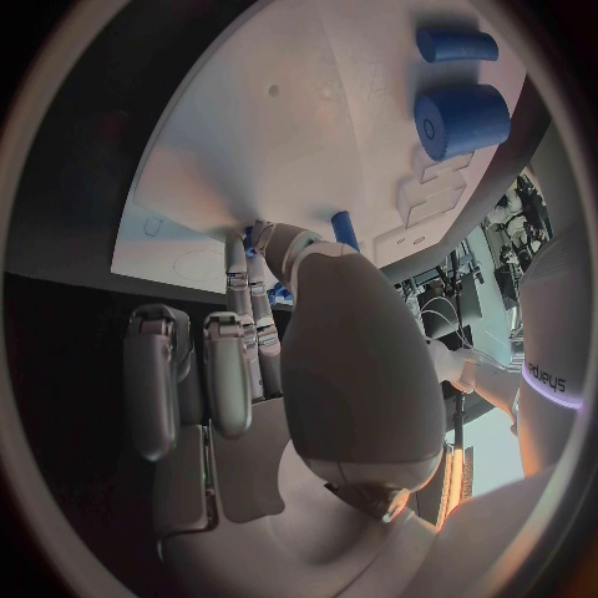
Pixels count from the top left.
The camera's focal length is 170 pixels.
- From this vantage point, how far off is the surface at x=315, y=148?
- 8.4 cm
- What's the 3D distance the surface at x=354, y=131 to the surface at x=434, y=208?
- 12.4 cm
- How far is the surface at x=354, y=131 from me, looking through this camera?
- 7.6 cm
